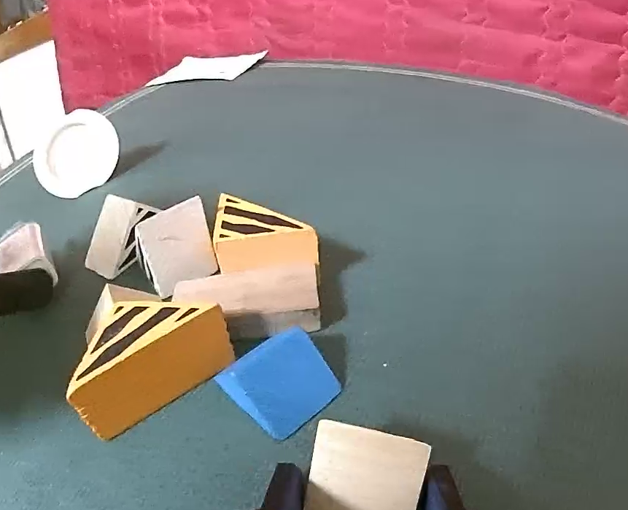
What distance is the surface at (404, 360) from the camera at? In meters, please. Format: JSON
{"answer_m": 0.157}
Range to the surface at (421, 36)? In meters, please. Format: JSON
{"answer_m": 0.524}
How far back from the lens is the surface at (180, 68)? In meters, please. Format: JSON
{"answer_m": 0.606}
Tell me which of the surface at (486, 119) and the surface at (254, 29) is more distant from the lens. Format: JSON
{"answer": "surface at (254, 29)"}
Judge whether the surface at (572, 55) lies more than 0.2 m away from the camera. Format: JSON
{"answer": true}
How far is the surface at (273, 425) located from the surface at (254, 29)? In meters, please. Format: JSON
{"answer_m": 0.625}
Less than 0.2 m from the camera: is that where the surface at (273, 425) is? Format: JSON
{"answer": true}
